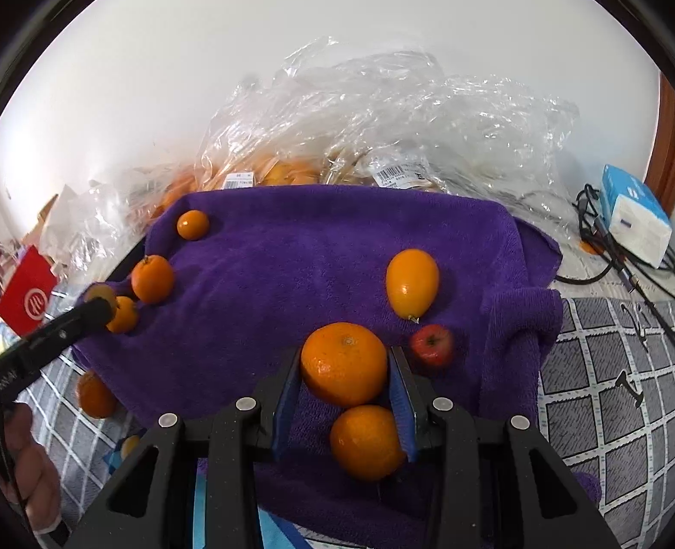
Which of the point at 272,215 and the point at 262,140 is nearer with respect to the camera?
the point at 272,215

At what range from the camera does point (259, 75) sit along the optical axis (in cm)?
26.4

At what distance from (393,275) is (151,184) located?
358mm

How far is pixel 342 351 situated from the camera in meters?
0.101

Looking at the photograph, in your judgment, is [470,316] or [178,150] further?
[178,150]

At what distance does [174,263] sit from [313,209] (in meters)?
0.148

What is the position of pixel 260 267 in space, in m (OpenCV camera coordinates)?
(-0.059, -0.005, 0.200)

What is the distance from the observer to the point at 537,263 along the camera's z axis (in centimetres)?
15.6

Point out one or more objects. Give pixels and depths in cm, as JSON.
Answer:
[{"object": "large orange", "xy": [345, 362], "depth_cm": 9.8}, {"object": "small red apple", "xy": [431, 343], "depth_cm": 11.6}]

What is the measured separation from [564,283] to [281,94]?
0.341 metres

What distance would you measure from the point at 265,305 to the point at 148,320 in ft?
0.365

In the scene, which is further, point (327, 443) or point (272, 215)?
point (272, 215)

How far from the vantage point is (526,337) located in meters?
0.094

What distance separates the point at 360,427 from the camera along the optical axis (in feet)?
0.286

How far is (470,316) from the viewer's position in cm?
14.2

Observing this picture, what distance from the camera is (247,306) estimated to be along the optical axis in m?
0.175

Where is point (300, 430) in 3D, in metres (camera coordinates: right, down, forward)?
(-0.018, 0.076, 0.112)

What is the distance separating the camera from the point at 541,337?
91 mm
